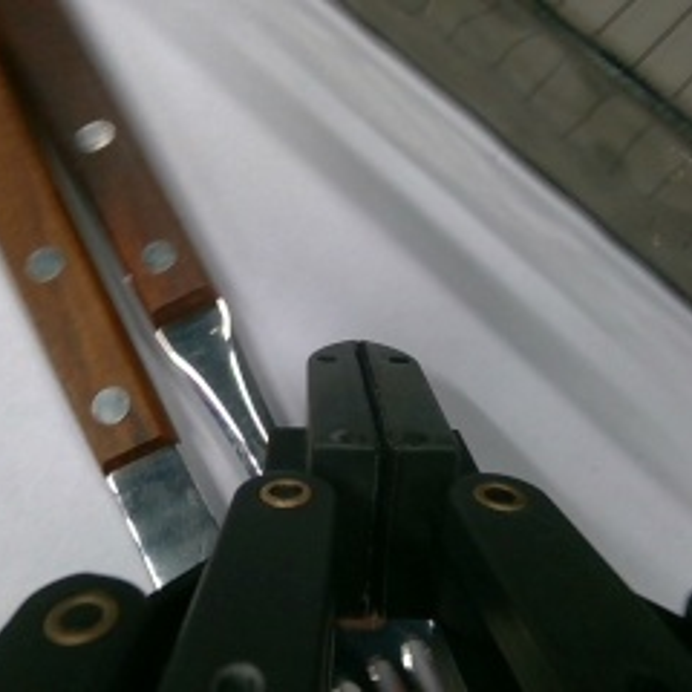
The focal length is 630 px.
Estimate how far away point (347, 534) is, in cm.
7.4
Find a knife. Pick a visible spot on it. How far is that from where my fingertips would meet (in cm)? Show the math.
Where the fingertips would meet: pixel (343, 382), depth ≈ 11.2 cm
Knife: pixel (96, 364), depth ≈ 10.3 cm
Ahead = object depth - fingertip depth = 10.3 - 11.2 = -0.9 cm
Right of the fingertips ≈ -4.1 cm
Down from the fingertips ≈ -0.3 cm
Straight-line distance = √(ahead² + right² + down²) = √((-0.9)² + (-4.1)² + (-0.3)²) = 4.2 cm
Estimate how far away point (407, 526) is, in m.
0.074
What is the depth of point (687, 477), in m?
0.109
